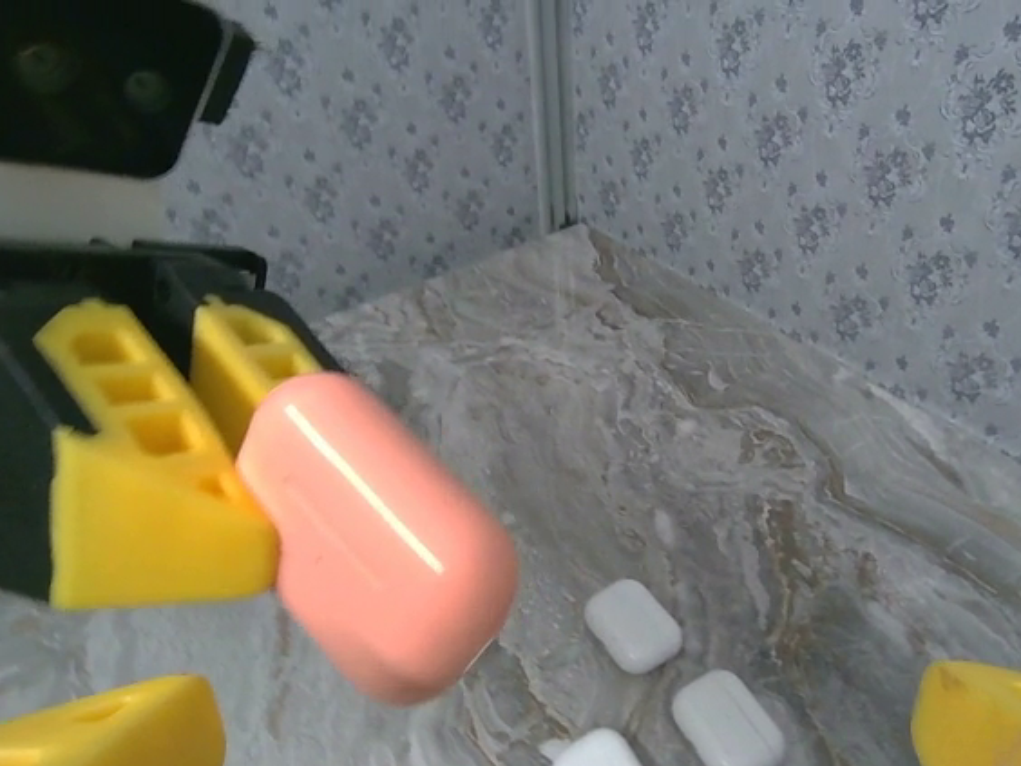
To grasp the pink case, the gripper must open about 3.8 cm.
The real-world length of the pink case comes to approximately 5.7 cm.
